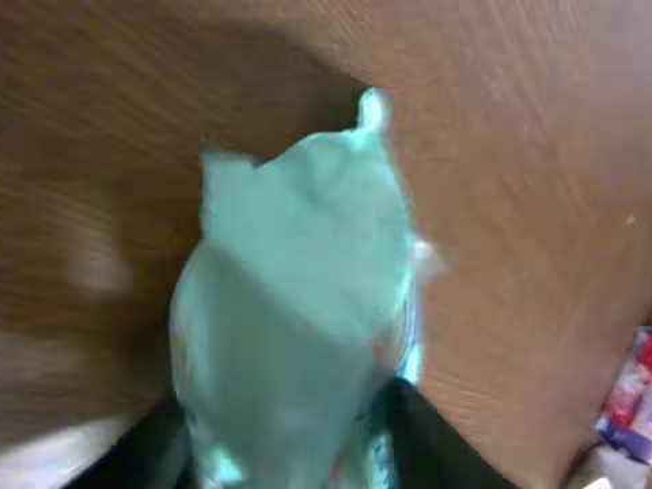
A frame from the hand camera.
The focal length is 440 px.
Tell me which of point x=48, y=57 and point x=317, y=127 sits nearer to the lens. Point x=48, y=57.
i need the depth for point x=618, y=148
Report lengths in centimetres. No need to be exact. About 25 centimeters.
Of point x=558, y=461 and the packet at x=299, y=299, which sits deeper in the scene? Point x=558, y=461.
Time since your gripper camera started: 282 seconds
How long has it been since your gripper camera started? 282 seconds
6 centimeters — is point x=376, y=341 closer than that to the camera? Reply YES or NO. NO.
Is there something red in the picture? Yes, there is.
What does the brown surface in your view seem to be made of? It seems to be made of wood.
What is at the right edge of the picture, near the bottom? A red, purple and white wrapper or packet
